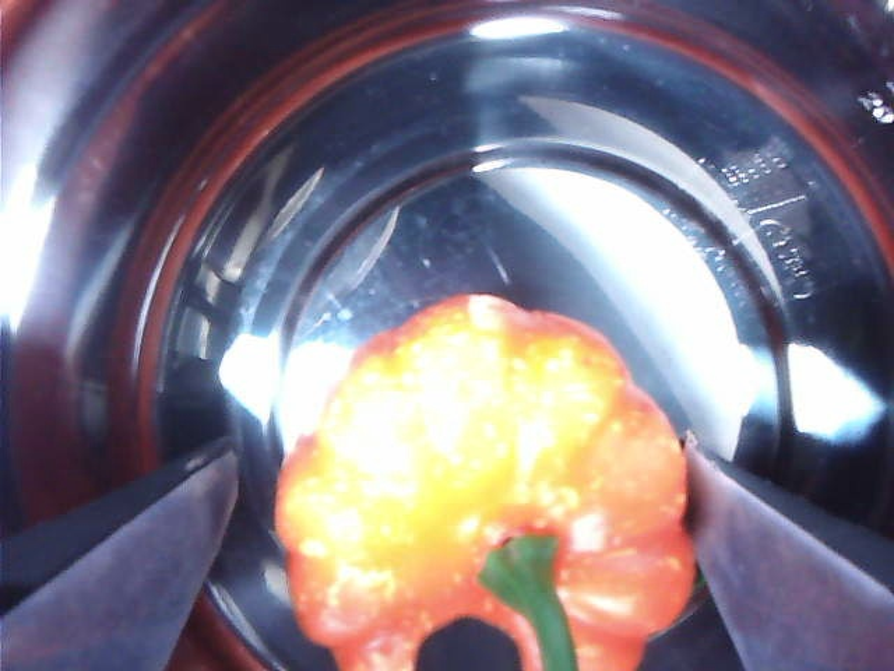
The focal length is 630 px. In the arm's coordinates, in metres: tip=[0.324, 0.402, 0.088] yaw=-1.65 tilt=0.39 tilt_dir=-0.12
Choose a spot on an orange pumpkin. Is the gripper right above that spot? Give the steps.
Orange pumpkin: pixel (477, 475)
Where the gripper would land: (457, 455)
Error right in the picture ~ 0.002 m
Error up in the picture ~ 0.003 m
Picture right, in the arm's axes = (cos(yaw), sin(yaw)) = (cos(-1.65), sin(-1.65)) = (-0.079, -0.997)
Picture up, in the arm's axes = (-sin(yaw), cos(yaw)) = (0.997, -0.079)
Move = error right * picture right + error up * picture up = 0.002 * (-0.079, -0.997) + 0.003 * (0.997, -0.079) = (0.003, -0.002) m
Target = tip + move = (0.324, 0.402) + (0.003, -0.002) = (0.327, 0.400) m
Length of the move = sqrt(0.003**2 + (-0.002)**2) = 0.004 m
Lined up (within 0.02 m)? 0.004 < 0.02, so yes
